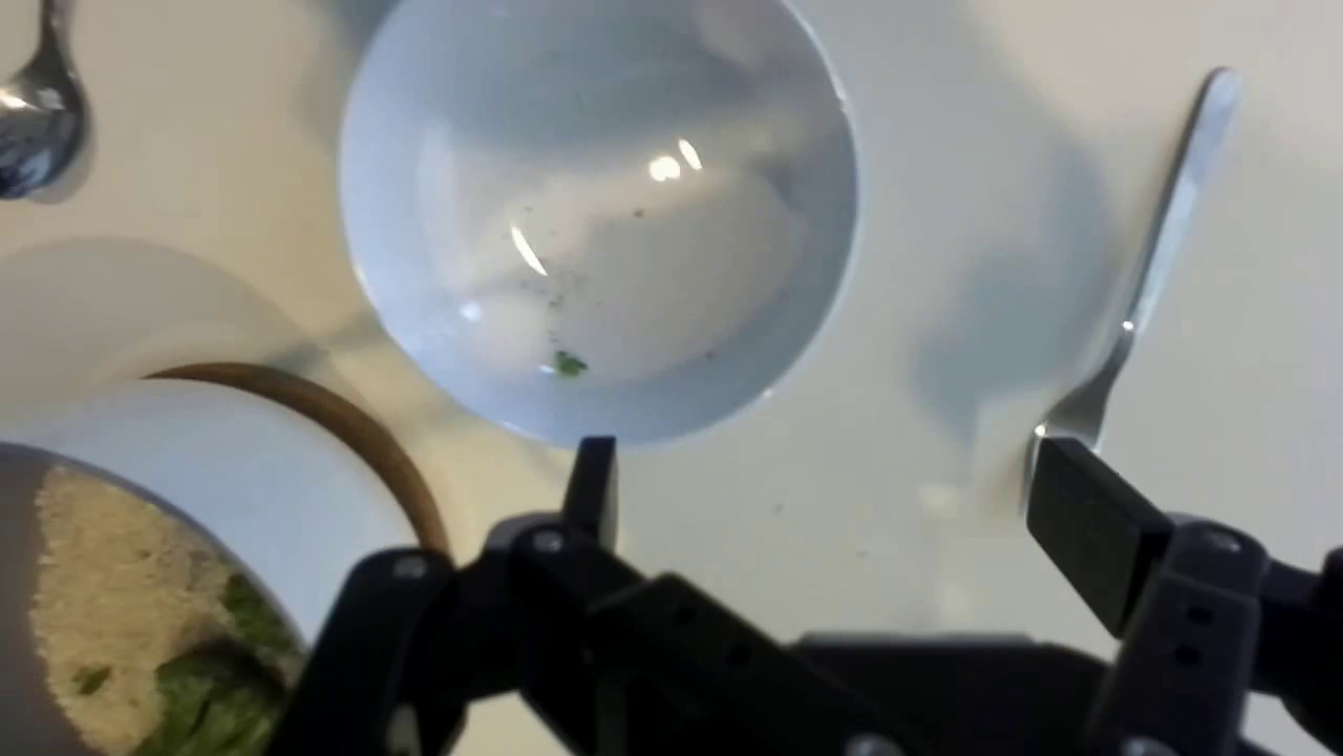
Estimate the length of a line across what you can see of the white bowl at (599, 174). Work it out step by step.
Actual size: about 18.0 cm
Opposite edges: (345, 222), (854, 222)
Apparent size = 854 - 345 = 509 px
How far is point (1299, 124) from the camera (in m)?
0.30
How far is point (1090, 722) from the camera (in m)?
0.07
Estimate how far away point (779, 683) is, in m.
0.08
